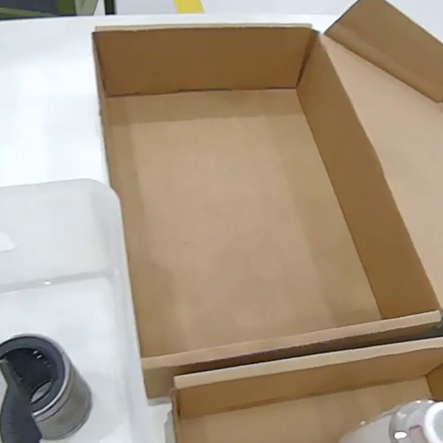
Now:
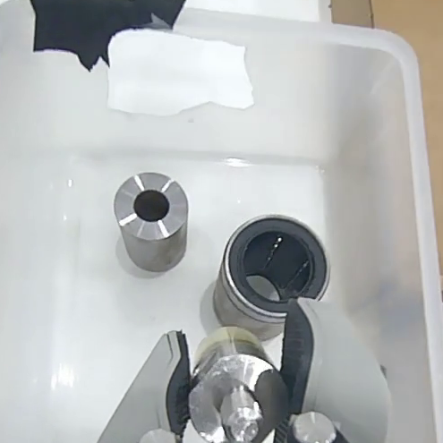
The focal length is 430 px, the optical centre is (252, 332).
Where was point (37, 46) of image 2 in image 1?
out of view
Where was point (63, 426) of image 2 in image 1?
out of view
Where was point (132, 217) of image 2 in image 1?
out of view
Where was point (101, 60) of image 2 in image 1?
out of view
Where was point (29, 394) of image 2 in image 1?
out of view
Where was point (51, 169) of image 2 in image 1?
out of view
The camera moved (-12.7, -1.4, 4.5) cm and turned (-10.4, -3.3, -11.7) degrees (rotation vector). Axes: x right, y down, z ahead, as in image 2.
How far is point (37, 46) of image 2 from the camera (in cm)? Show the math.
Same point in image 1: out of view, so can't triangulate
Depth ≈ 19.7 cm
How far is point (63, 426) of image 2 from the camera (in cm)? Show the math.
Same point in image 1: out of view, so can't triangulate
Depth ≈ 24.2 cm
